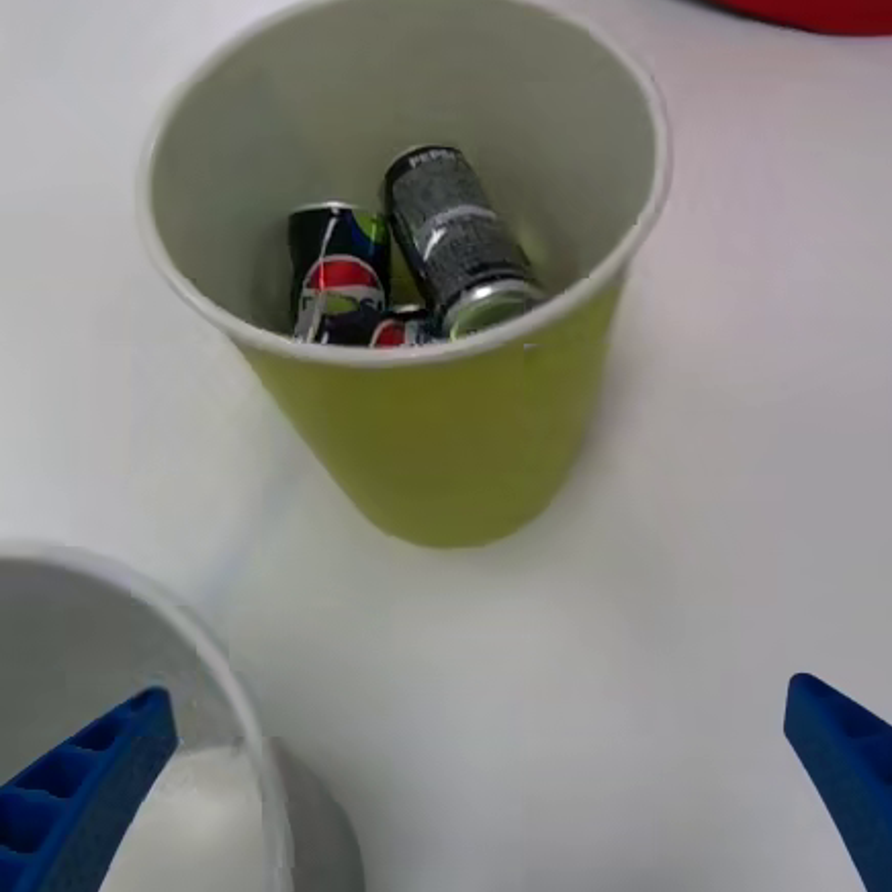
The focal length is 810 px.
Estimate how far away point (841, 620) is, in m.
0.444
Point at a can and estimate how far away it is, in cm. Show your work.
Position in the image: (469, 266)
Opposite edges: (407, 261), (499, 215)
Span in pixels = √((499 − 407)² + (261 − 215)²) = 103 px
Real span ≈ 4.9 cm
Distance = focal length × real span / span in pixels = 810 × 4.9 / 103 = 38.5 cm
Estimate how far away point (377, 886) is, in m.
0.400
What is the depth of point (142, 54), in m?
0.693
